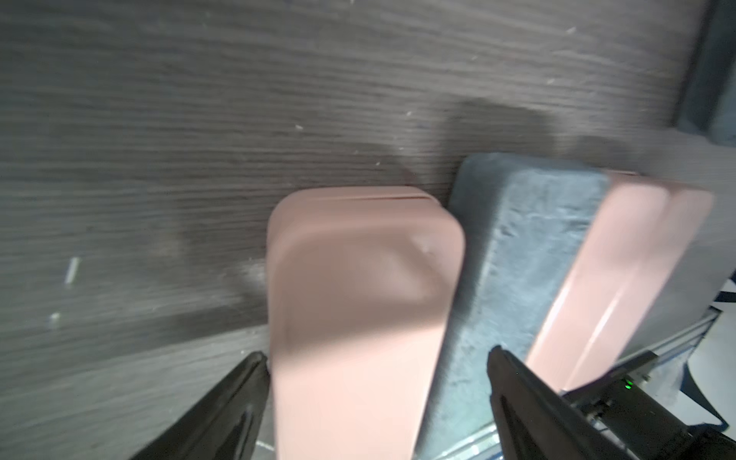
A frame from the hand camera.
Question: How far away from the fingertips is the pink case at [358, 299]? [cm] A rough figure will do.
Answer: 4 cm

